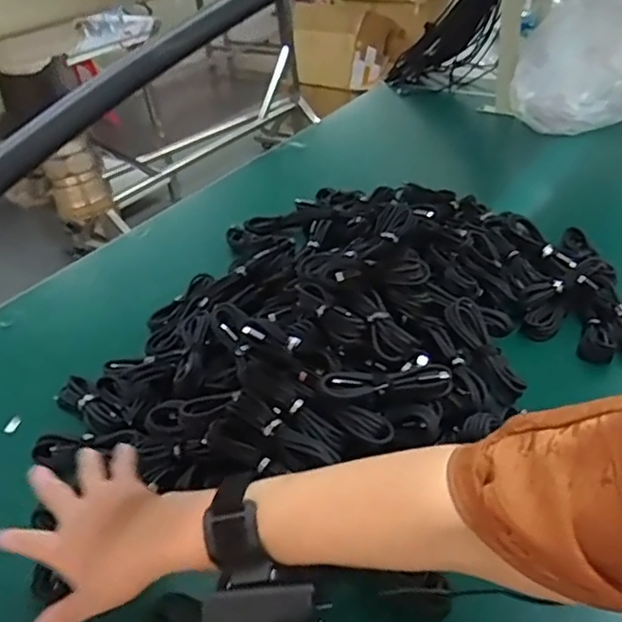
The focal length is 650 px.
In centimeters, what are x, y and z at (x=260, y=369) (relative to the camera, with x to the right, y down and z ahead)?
(-4.1, 4.9, 54.9)

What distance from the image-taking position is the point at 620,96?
1.173 meters

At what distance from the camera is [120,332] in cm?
102.7

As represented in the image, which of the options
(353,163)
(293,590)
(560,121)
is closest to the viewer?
(293,590)

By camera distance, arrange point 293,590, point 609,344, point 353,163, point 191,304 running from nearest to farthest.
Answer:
point 293,590 → point 609,344 → point 191,304 → point 353,163

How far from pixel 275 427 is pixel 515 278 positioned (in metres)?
0.382

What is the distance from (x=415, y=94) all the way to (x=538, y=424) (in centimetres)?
120.6

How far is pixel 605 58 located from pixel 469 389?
90.8 cm

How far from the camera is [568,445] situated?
31.4 cm

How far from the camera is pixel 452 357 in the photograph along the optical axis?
596mm

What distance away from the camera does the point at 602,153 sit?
113.9 cm

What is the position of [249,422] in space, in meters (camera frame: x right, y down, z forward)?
(-0.050, 0.091, 0.534)

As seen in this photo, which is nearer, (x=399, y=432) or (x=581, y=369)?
(x=399, y=432)

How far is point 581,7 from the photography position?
1166 mm

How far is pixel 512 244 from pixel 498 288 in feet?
0.294

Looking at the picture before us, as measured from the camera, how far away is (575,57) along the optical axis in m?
1.147

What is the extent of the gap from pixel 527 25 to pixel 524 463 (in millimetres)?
1184

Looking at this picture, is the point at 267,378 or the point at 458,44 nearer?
the point at 267,378

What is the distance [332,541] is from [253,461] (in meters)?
0.138

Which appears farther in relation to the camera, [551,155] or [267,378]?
[551,155]

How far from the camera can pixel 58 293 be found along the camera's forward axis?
973mm

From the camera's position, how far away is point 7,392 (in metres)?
0.915

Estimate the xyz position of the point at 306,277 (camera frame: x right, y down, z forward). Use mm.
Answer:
(-4, -35, 675)
